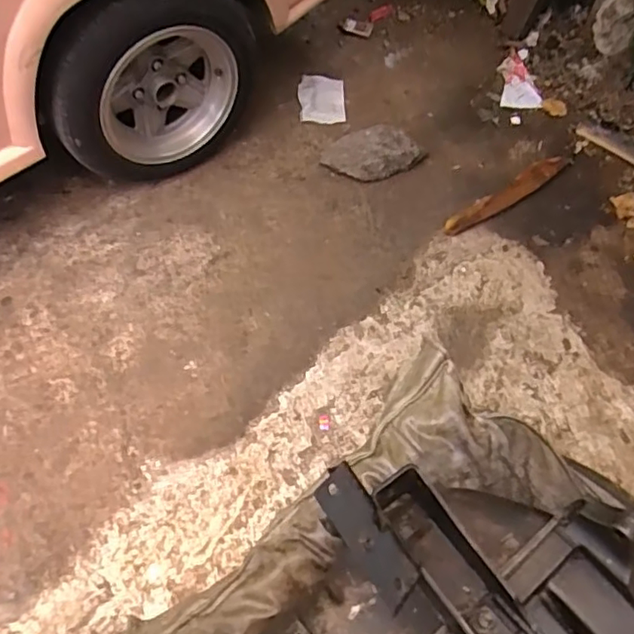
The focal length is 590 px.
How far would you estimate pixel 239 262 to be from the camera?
146.1cm

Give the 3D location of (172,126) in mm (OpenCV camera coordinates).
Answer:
(-360, -476, 1468)

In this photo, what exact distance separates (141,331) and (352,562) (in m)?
0.928

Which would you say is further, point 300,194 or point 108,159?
point 300,194

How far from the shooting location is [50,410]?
1272mm

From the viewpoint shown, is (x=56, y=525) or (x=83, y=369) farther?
(x=83, y=369)

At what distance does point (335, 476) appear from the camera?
452mm

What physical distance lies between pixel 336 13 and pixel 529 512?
170.3 cm

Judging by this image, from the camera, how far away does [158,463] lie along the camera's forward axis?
4.049ft

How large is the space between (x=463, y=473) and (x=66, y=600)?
0.861m

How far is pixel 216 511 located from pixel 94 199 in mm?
838

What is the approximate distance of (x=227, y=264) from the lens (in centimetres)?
145.7

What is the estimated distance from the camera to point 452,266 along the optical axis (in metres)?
1.471

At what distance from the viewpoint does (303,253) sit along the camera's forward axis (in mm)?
1499

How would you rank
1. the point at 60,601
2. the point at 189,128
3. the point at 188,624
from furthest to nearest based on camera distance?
the point at 189,128
the point at 60,601
the point at 188,624

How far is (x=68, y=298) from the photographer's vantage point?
1398mm

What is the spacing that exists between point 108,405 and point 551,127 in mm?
1367

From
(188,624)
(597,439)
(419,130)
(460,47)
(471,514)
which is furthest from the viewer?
(460,47)

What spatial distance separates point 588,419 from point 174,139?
1187 millimetres

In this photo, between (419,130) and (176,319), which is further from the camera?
(419,130)

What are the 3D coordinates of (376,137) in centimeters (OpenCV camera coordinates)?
(15.4, -46.5, 151.6)

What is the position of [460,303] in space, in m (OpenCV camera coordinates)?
(0.350, -0.034, 1.433)

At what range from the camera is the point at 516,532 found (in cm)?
55.2
